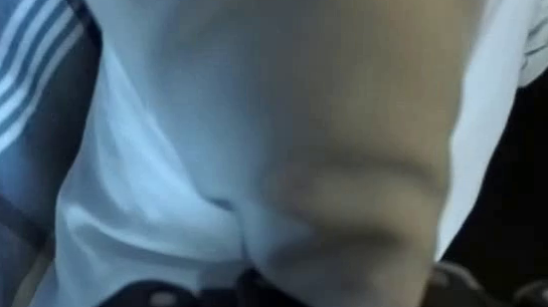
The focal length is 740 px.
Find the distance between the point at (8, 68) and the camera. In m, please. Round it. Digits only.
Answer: 0.24
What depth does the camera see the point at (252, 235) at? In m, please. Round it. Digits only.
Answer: 0.12
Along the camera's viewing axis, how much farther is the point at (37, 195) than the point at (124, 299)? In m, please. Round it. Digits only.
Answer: 0.16
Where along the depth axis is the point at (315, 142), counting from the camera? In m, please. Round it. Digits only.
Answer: 0.12
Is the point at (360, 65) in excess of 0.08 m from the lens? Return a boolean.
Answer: true
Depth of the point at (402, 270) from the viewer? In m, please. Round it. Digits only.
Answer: 0.12
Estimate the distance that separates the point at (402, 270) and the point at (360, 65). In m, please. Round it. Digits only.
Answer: 0.03
